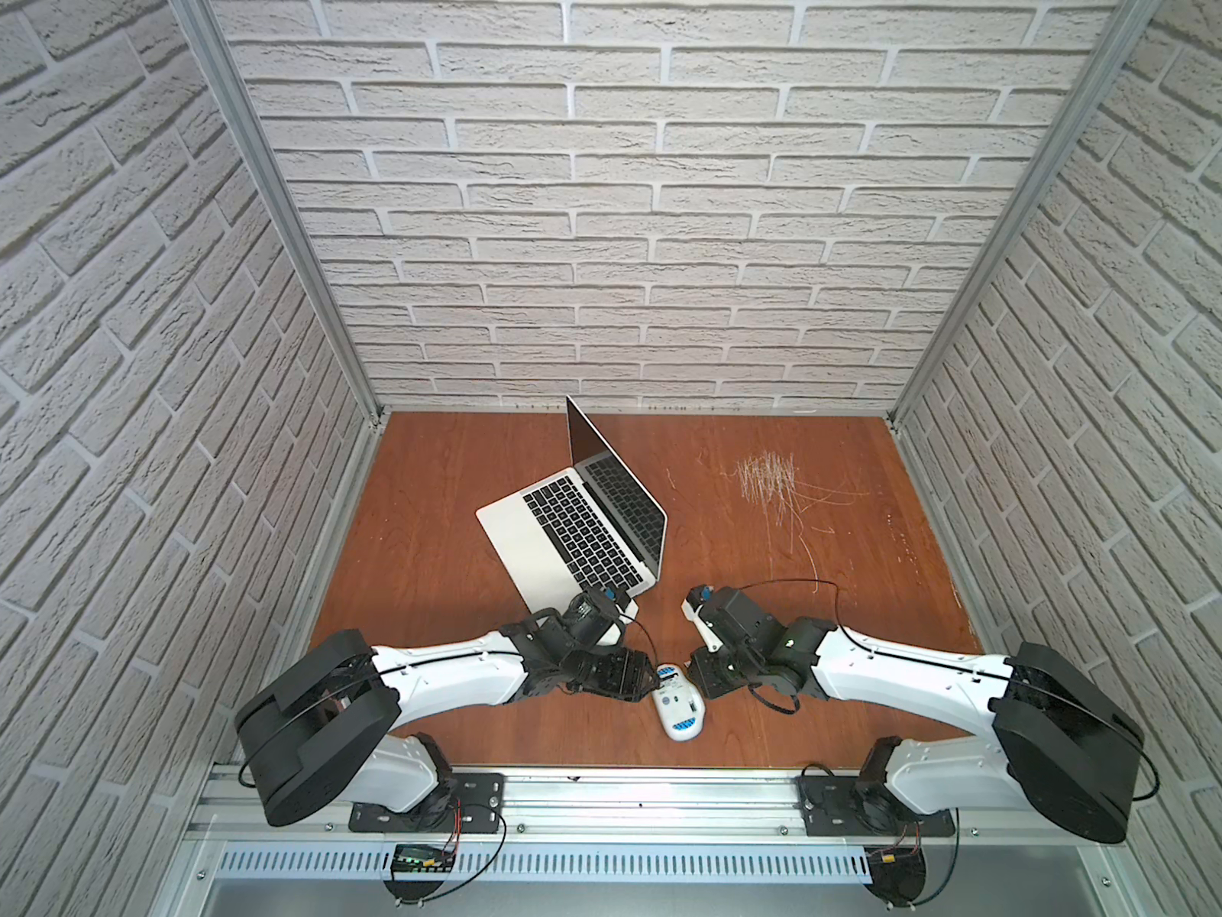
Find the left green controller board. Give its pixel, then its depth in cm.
(408, 859), 73.7 cm
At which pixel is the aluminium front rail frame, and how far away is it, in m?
(404, 844), 0.733 m
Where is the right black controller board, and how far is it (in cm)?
(895, 871), 72.5 cm
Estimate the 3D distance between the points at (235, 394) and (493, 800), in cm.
68.2
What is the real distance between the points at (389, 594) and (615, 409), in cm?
61.5
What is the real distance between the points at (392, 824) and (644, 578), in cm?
50.3
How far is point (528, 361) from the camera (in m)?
1.171
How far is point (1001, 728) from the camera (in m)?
0.437
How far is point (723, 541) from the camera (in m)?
1.030
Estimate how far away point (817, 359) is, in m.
1.166
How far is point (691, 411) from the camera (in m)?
1.268
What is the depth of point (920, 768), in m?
0.604
